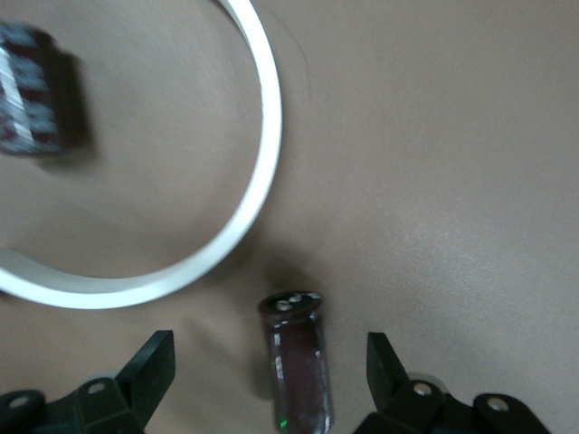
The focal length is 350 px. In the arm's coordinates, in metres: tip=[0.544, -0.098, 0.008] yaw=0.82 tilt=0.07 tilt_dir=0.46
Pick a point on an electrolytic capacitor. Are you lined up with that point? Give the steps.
Electrolytic capacitor: at (298, 362)
Going straight down, the gripper lands at: (270, 353)
Gap right in the picture ≈ 0.013 m
Gap up in the picture ≈ -0.002 m
Picture right, in the arm's axes = (cos(yaw), sin(yaw)) = (cos(0.82), sin(0.82)) = (0.682, 0.731)
Picture up, in the arm's axes = (-sin(yaw), cos(yaw)) = (-0.731, 0.682)
Move = gap right * picture right + gap up * picture up = 0.013 * (0.682, 0.731) + (-0.002) * (-0.731, 0.682) = (0.010, 0.008) m
New position = tip + move = (0.544, -0.098) + (0.010, 0.008) = (0.554, -0.090) m
Length of the move = sqrt(0.010^2 + 0.008^2) = 0.013 m
Lined up (within 0.02 m)? 0.013 < 0.02, so yes
